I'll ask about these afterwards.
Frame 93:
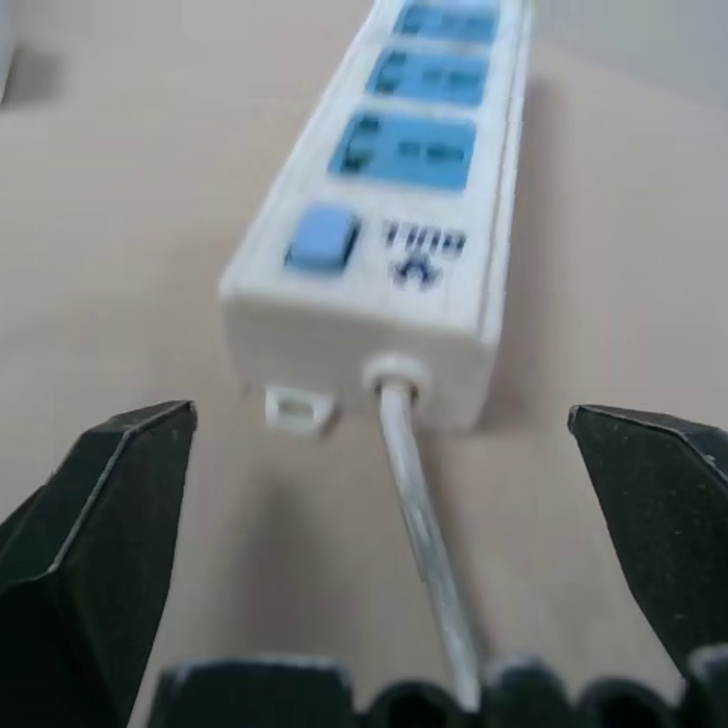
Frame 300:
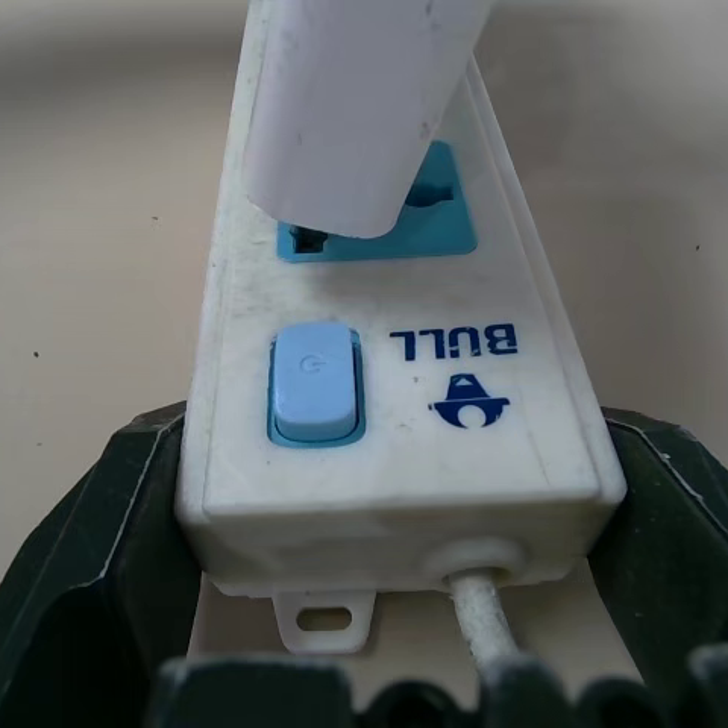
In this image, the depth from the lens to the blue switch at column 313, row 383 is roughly 0.078 meters.
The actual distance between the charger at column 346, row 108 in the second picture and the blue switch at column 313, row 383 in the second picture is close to 0.034 meters.
